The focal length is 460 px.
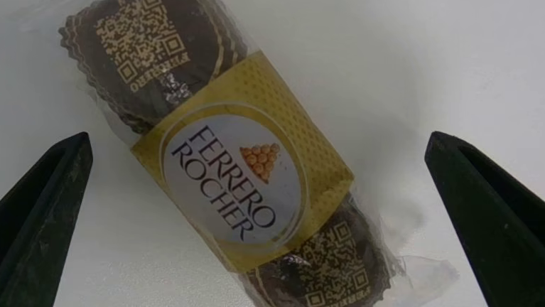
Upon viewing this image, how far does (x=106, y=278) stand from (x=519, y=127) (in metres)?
0.141

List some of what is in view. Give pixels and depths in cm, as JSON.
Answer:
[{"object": "snack packet", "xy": [227, 168], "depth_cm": 10.8}]

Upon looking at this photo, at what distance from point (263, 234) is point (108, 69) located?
5.5cm

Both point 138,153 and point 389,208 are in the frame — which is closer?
point 138,153

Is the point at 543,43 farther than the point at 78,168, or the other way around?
the point at 543,43

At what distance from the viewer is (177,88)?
10.6cm

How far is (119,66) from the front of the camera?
0.353 ft

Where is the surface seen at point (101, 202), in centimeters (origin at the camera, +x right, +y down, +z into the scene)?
(-5.4, 1.5, 13.9)

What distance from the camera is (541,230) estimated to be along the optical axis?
9.2 centimetres

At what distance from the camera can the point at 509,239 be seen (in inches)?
3.65

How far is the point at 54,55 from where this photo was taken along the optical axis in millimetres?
133

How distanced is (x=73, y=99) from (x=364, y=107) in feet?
0.297

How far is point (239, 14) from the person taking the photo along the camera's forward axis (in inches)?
5.52

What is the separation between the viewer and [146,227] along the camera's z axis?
0.142 meters

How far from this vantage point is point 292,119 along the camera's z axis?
0.116 metres

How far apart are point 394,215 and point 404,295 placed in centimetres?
2.7

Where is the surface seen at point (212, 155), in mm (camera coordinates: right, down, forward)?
(-14, 1, 108)

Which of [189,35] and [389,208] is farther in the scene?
[389,208]
